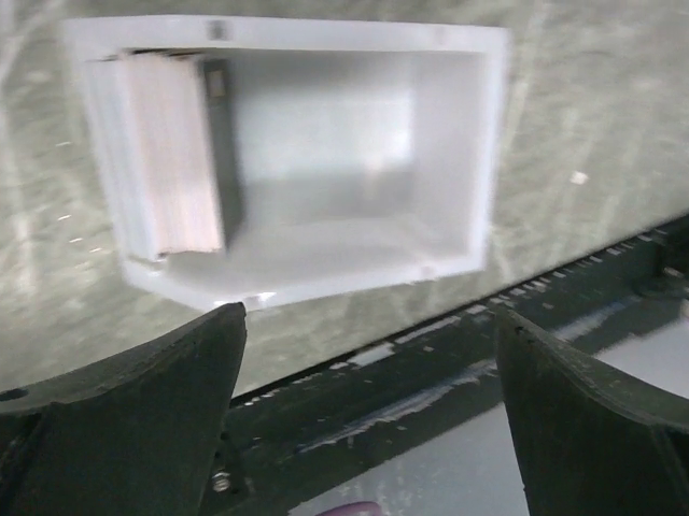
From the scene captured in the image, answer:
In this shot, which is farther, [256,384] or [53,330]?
[256,384]

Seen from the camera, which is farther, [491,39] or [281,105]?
[281,105]

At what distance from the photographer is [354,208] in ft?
0.989

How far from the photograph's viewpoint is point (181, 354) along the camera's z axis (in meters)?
0.109

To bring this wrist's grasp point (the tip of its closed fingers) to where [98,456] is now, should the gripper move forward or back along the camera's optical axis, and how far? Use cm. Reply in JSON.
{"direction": "back", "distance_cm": 6.9}

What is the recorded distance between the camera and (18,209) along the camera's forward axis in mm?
245

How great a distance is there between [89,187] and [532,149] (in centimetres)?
28.0

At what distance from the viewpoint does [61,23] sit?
221mm

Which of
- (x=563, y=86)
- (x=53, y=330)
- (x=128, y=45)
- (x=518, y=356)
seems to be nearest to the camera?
(x=518, y=356)

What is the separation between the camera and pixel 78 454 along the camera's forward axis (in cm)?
7.5

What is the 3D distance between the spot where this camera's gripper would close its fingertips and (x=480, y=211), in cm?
11.5

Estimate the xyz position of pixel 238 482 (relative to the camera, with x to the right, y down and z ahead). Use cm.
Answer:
(-7.8, 16.7, 35.1)

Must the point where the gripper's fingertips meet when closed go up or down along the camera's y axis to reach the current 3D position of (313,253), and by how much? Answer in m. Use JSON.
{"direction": "up", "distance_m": 0.021}

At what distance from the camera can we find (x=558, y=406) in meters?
0.091

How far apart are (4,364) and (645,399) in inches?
12.30

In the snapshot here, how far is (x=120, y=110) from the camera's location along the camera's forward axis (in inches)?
7.74

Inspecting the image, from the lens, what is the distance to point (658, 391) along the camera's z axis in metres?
0.078

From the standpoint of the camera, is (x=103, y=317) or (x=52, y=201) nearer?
(x=52, y=201)

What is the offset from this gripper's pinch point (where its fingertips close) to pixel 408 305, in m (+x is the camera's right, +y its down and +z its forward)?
(0.041, 0.018, 0.197)

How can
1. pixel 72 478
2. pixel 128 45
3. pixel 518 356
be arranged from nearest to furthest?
pixel 72 478, pixel 518 356, pixel 128 45

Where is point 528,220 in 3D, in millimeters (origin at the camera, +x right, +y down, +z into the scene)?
(144, -29, 351)

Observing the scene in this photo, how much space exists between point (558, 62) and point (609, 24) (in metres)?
0.048

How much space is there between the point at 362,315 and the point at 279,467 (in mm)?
138

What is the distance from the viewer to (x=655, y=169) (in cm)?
37.4

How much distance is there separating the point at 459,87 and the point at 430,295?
0.543 ft

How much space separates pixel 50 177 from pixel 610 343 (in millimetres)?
475

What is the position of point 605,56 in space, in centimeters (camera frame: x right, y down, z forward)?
(18.7, -14.4, 31.5)
